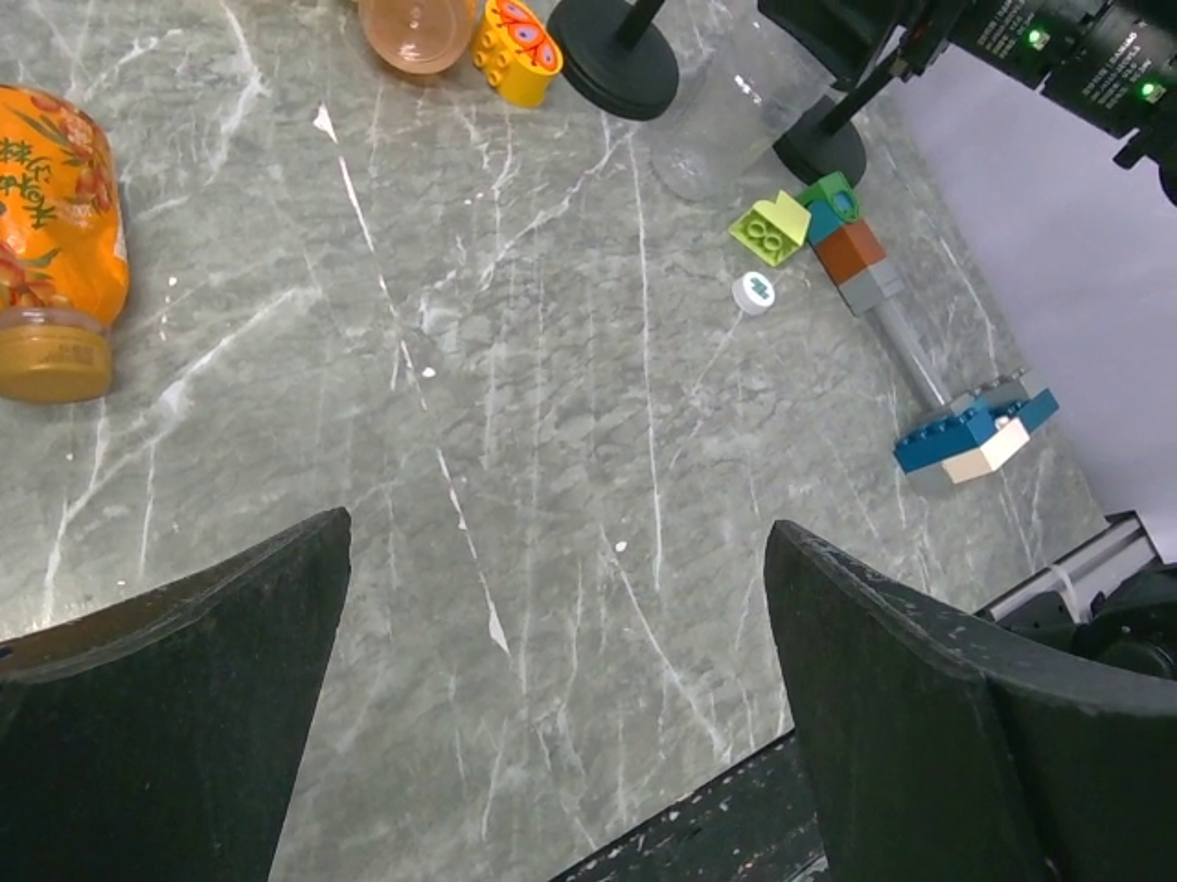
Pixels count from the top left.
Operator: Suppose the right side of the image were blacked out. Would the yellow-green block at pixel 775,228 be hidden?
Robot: Yes.
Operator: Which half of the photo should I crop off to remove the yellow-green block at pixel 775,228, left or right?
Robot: Right.
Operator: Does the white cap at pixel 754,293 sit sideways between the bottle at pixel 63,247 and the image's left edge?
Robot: No.
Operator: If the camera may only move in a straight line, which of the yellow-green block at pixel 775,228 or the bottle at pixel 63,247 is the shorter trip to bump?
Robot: The bottle.
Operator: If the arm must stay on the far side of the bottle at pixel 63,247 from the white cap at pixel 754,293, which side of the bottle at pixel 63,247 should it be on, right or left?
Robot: Left.
